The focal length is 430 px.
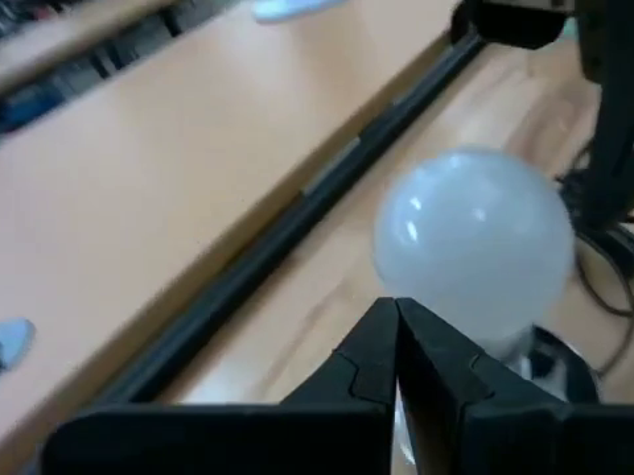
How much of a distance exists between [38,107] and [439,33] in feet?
6.001

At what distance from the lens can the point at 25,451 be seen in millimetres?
308

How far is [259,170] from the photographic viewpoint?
0.456m

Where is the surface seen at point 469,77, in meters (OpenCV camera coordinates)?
(0.172, -0.181, 0.468)

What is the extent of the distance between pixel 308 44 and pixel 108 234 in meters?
0.453

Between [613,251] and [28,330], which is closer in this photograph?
[613,251]

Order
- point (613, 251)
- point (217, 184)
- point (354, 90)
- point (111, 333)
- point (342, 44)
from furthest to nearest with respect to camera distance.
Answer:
point (342, 44), point (354, 90), point (217, 184), point (111, 333), point (613, 251)

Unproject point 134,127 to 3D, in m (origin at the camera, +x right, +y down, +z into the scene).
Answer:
(-0.279, -0.170, 0.684)

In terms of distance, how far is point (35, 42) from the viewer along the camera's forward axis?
146.5 centimetres

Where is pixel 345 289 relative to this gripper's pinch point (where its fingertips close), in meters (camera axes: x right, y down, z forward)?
(0.001, 0.017, 0.197)

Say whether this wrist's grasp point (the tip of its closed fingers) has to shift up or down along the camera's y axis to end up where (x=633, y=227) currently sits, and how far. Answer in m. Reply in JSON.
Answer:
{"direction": "up", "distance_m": 0.027}

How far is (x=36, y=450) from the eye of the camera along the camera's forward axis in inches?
12.23

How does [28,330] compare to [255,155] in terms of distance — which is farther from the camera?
[255,155]

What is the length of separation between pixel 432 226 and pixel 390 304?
2.3cm

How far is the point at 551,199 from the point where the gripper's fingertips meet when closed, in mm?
53

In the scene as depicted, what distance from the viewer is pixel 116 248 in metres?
0.437

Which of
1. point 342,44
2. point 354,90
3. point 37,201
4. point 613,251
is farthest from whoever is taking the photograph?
point 342,44

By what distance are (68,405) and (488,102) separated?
447mm

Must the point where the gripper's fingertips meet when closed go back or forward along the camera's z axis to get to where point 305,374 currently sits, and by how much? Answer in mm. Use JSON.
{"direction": "forward", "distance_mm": 158}

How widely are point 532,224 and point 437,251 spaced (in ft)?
0.083

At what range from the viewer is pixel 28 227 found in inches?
21.31

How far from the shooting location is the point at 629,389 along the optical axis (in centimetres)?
19.3

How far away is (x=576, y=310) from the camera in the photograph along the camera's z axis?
0.759 ft

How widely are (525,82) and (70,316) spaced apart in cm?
48.1

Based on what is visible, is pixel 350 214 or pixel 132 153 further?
pixel 132 153

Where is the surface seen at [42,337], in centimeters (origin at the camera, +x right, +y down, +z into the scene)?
(-22.5, 8.2, 37.2)

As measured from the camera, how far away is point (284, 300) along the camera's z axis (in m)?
0.318
